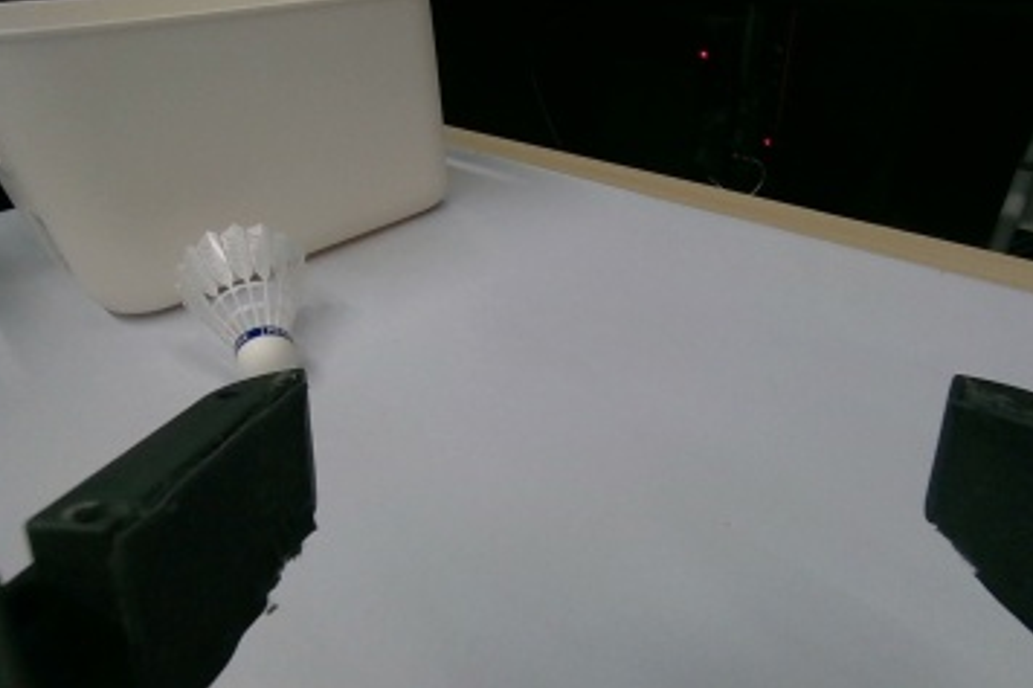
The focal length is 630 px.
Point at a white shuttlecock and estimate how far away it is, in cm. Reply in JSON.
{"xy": [239, 271], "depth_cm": 30.7}
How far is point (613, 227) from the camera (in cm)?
42.8
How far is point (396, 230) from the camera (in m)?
0.446
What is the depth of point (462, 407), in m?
0.281
